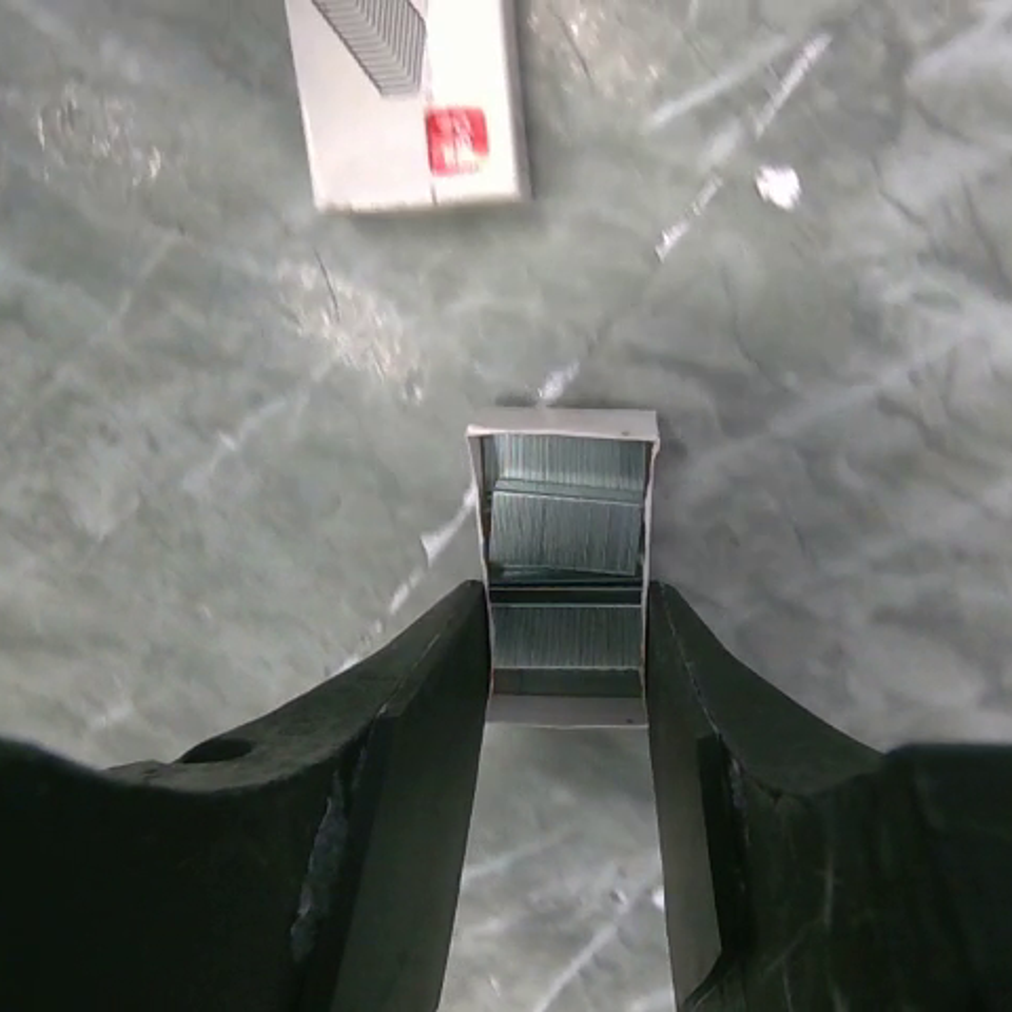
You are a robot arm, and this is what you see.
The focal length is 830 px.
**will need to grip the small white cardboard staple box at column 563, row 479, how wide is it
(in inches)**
Maybe 1.1 in.

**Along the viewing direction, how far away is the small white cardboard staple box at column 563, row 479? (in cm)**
Looks like 13.3 cm.

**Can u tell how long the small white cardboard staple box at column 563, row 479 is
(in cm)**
Roughly 5.6 cm at its longest.

